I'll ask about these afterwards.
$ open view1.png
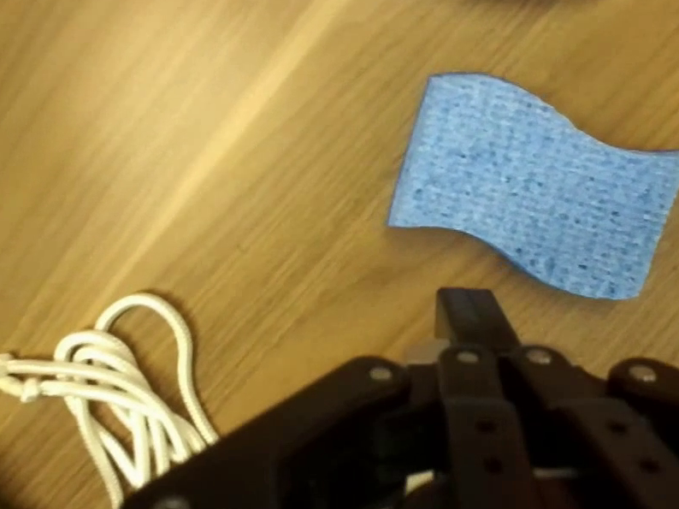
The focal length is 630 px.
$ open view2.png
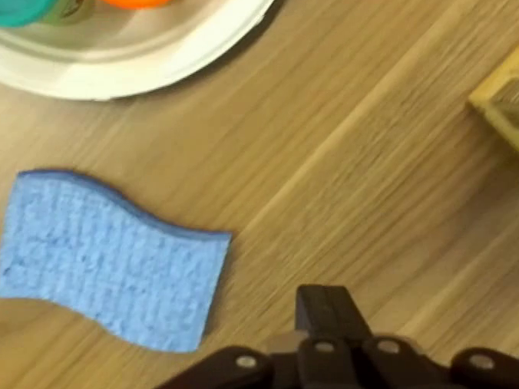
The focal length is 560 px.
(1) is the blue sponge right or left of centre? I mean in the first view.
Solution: right
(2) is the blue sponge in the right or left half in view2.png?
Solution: left
